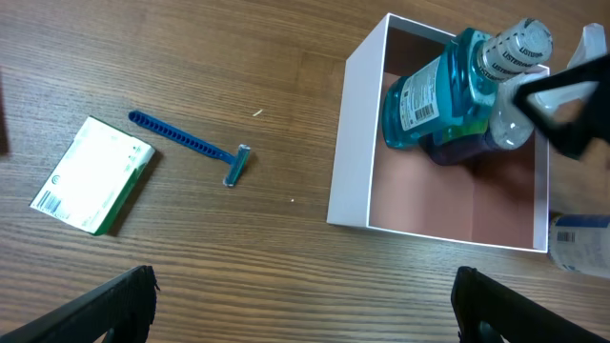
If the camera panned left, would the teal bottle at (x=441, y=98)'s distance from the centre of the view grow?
yes
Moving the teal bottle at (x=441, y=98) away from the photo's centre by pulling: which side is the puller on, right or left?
right
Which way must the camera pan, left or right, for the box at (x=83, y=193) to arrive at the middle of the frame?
left
